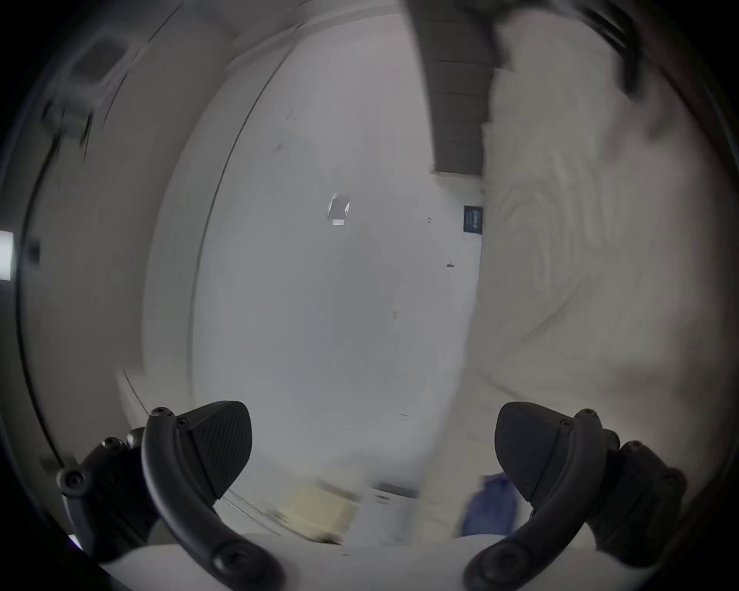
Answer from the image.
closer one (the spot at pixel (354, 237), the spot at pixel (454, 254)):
spot at pixel (454, 254)
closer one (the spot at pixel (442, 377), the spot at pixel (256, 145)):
spot at pixel (442, 377)
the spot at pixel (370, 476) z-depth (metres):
1.27
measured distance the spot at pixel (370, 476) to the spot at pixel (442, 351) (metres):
1.10
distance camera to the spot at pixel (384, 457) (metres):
1.26
